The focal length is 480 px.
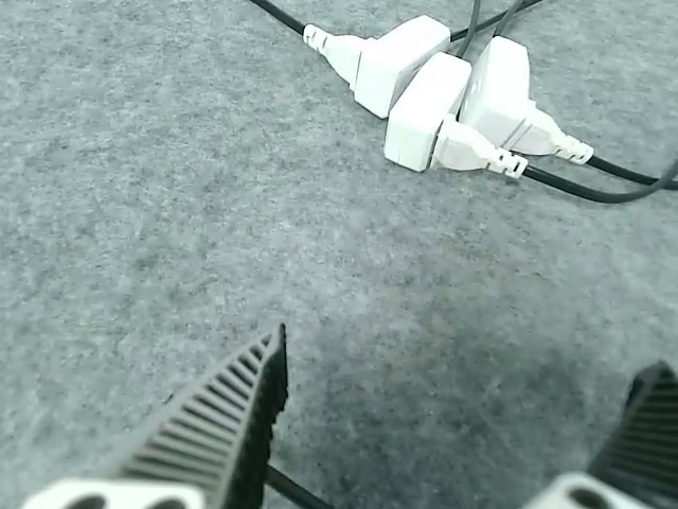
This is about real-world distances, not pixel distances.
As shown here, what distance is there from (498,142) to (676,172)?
70mm

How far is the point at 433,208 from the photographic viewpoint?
16.8 cm

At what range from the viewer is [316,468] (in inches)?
5.51

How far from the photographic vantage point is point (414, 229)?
165mm

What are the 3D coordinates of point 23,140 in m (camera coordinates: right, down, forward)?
(-0.104, -0.039, 0.165)

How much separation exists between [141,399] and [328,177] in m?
0.093

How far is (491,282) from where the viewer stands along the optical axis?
0.531 feet

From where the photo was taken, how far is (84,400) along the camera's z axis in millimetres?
139

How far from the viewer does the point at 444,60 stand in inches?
6.83

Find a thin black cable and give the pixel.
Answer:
(291, 491)

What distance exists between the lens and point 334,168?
17.1cm

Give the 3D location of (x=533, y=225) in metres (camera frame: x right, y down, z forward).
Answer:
(0.072, -0.010, 0.169)

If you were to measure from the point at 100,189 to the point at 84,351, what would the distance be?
5.3 centimetres

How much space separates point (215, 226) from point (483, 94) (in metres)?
0.102

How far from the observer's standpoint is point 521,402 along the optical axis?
0.496ft
